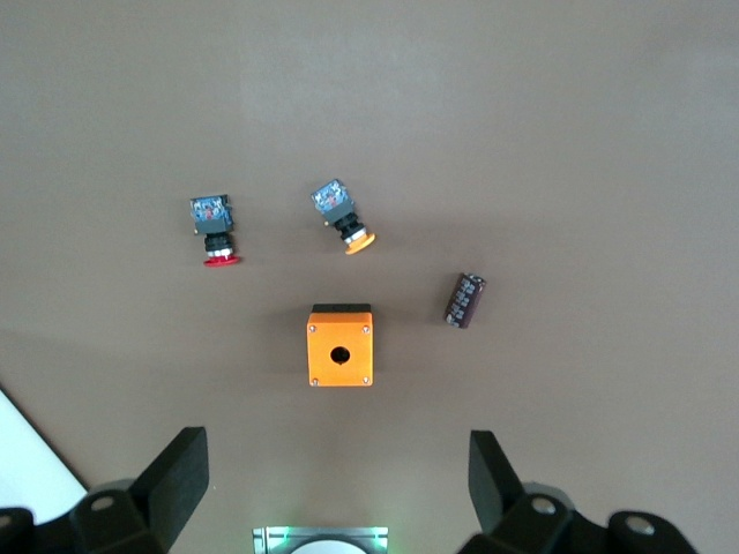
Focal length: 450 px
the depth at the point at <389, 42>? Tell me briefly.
462mm from the camera.
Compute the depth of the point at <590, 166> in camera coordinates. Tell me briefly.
Depth: 505mm.
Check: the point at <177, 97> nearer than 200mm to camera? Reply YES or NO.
NO
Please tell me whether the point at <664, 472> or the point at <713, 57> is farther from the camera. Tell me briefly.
Probably the point at <664, 472>.
